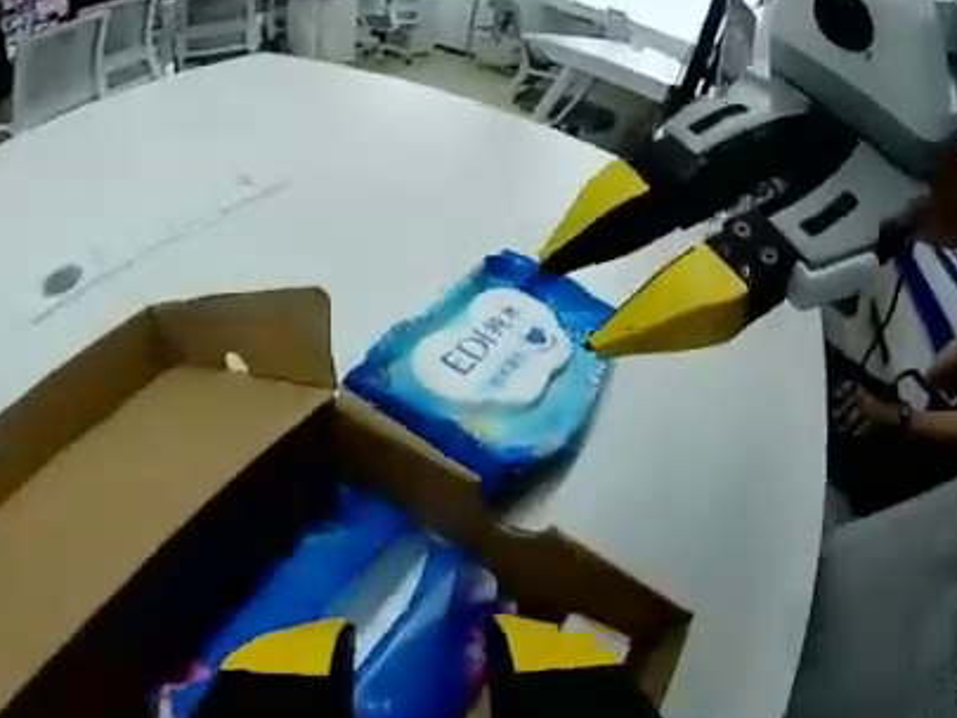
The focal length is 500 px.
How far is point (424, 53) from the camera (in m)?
4.067
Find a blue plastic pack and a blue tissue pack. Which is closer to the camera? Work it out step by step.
Blue plastic pack: pixel (487, 376), depth ≈ 27.0 cm
Blue tissue pack: pixel (419, 601), depth ≈ 16.5 cm
Depths: 16.5 < 27.0
Closer: blue tissue pack
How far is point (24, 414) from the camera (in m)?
0.204
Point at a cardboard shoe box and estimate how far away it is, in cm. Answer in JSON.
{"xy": [20, 617], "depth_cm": 11.8}
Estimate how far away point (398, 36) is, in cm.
371.1
